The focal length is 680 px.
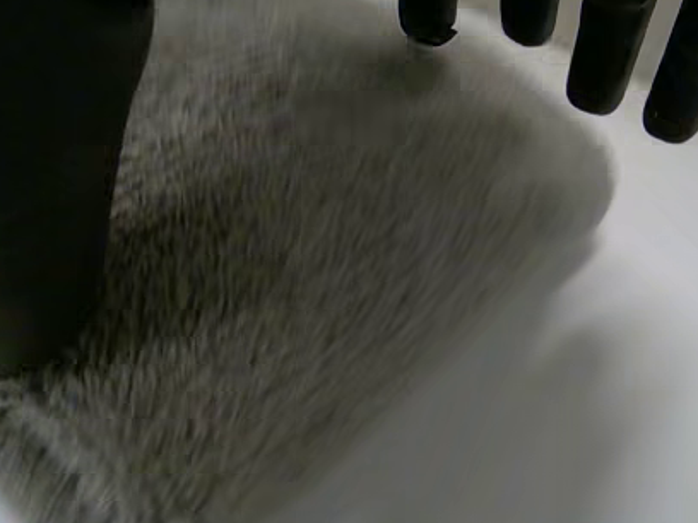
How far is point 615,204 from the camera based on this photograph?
42.8 centimetres

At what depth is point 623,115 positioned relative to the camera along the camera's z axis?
533 mm

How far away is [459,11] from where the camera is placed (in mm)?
706

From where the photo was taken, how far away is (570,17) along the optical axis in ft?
2.103

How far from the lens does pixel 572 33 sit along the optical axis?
642mm

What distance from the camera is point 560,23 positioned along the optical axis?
650 mm

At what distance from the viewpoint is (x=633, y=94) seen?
0.562 metres
